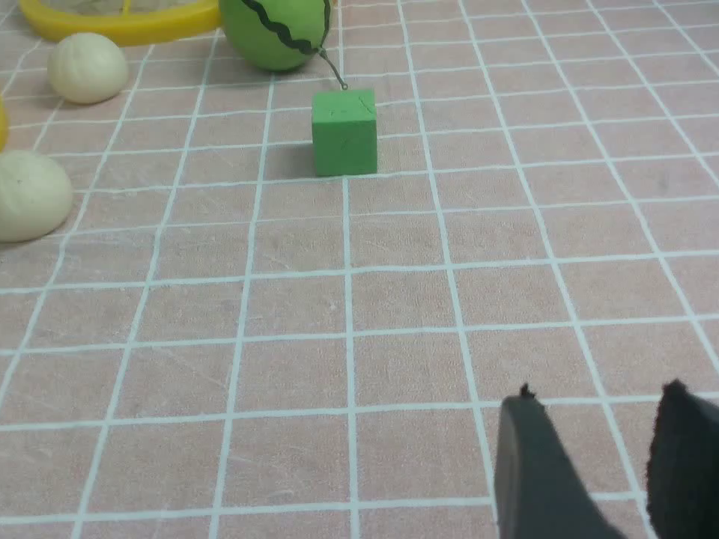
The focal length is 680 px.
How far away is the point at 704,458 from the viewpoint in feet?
0.303

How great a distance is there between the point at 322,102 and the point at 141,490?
23.6 cm

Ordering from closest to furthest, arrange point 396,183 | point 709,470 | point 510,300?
1. point 709,470
2. point 510,300
3. point 396,183

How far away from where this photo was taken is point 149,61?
0.526 m

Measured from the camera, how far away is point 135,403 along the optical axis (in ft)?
0.943

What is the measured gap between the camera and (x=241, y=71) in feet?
1.671

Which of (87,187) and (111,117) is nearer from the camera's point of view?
(87,187)

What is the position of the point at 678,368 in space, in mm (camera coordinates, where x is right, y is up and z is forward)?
(134, -42, 292)

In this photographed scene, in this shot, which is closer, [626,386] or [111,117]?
[626,386]

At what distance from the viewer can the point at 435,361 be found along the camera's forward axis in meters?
0.298

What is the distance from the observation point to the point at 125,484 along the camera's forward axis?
0.850 ft

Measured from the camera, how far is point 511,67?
0.498 meters

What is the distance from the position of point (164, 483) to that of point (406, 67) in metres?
0.355

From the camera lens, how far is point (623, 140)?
0.422 meters

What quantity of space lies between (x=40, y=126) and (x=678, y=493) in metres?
0.465

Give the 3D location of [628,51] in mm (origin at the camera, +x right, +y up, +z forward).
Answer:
(195, 158, 507)

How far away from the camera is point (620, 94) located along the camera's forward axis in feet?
1.519

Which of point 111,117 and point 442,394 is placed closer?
point 442,394

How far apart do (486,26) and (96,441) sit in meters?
0.435

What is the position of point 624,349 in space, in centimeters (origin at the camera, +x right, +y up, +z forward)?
(11.5, -3.5, 30.0)

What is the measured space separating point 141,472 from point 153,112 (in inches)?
11.28

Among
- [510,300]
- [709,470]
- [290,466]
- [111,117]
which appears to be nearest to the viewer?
[709,470]

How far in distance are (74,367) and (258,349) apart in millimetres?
84
